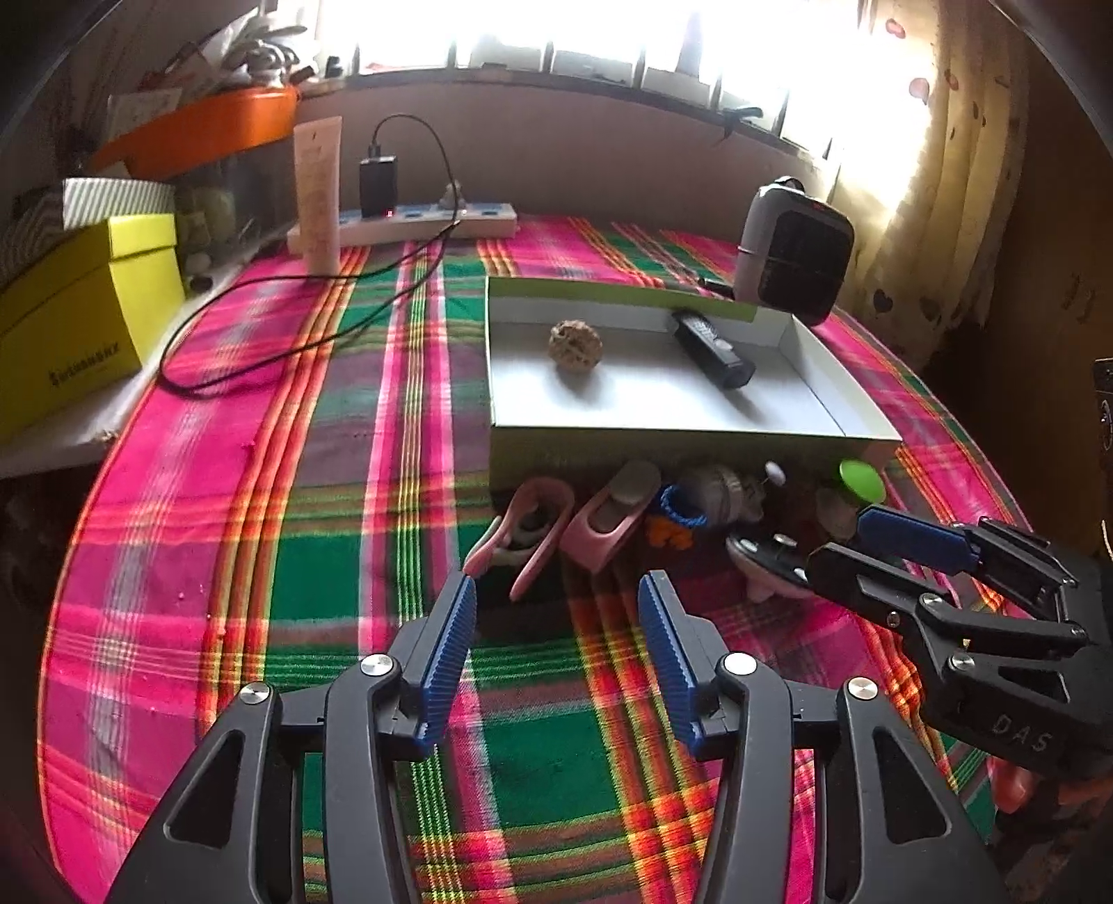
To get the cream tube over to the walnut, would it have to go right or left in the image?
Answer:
right
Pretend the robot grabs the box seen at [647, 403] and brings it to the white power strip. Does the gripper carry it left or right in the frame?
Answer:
left
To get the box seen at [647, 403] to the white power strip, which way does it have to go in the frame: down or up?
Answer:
up
